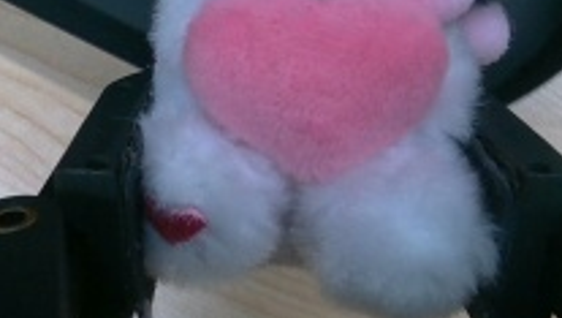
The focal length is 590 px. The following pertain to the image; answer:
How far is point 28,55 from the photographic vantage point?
16.2cm

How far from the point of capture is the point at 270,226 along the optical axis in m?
0.076

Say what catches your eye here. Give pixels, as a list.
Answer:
- small white plush toy (321, 31)

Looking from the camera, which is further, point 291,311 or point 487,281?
point 291,311

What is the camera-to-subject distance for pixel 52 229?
2.70 inches

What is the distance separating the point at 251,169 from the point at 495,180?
3.3cm

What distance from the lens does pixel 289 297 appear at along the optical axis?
16.6cm

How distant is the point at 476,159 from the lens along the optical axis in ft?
0.277

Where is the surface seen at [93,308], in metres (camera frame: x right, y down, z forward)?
(-0.025, 0.020, 0.079)

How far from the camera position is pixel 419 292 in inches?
2.85

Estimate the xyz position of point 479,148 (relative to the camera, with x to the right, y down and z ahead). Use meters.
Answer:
(0.028, -0.002, 0.085)

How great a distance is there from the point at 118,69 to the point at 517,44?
0.111 metres

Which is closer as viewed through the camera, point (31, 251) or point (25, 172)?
point (31, 251)

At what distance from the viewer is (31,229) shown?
0.224 feet

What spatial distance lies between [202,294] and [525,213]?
107 millimetres

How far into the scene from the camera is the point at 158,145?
7.7cm

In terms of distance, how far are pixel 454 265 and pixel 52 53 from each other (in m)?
0.131
